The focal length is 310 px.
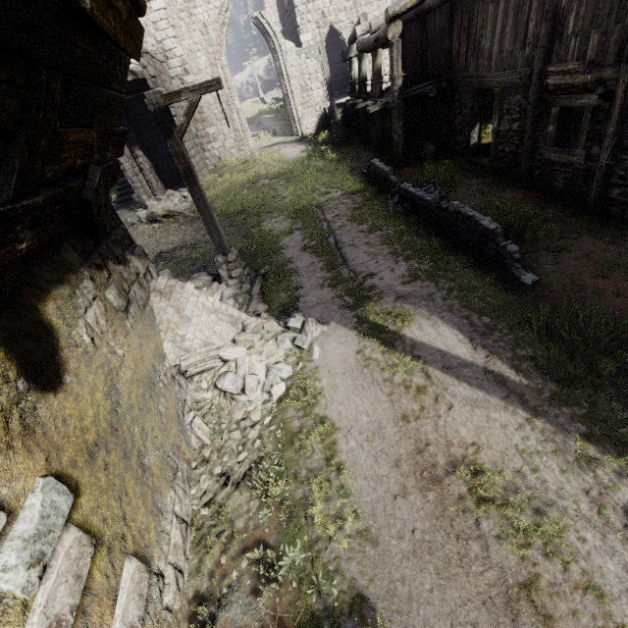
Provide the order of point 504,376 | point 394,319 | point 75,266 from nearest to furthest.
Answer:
point 75,266
point 504,376
point 394,319

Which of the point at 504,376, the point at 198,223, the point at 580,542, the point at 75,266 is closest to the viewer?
the point at 580,542

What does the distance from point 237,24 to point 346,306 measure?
8274cm

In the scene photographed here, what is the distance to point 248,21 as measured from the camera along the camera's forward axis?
5831cm

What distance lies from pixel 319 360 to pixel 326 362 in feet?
0.52

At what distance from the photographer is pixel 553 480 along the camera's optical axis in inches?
145

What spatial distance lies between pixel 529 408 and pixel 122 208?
2526cm

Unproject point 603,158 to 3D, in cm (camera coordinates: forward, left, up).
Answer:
(707, -653, 350)

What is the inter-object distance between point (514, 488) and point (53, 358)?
17.3ft

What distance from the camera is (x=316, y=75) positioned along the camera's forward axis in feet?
67.7

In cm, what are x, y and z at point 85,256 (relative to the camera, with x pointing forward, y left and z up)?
(440, 320, 80)

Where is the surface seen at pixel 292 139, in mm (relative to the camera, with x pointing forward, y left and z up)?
(21797, 1464, 12090)

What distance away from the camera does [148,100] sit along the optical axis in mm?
6273

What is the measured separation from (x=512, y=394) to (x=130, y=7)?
719 centimetres

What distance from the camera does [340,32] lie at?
1975cm

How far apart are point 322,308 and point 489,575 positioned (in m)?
5.13

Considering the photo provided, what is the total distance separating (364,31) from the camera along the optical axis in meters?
14.2

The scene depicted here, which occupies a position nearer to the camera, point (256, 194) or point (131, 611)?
point (131, 611)

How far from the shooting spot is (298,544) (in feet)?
12.7

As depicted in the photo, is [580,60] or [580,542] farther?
[580,60]

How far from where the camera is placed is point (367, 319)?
6.50 meters

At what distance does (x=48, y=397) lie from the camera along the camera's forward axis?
291 centimetres
